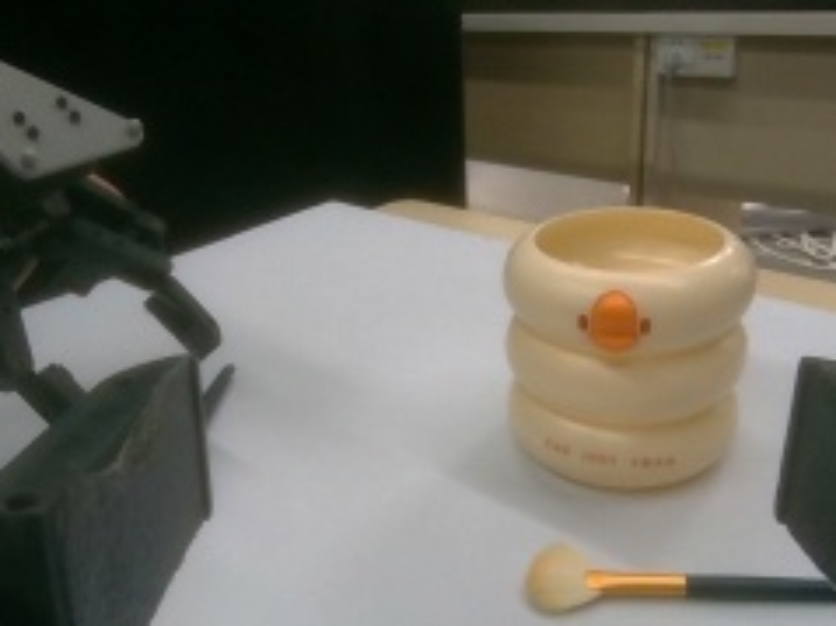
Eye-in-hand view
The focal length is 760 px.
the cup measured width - 9.7cm.
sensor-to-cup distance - 28.1cm.
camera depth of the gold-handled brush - 27.0cm.
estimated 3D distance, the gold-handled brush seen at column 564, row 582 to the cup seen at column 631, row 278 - 11.3cm.
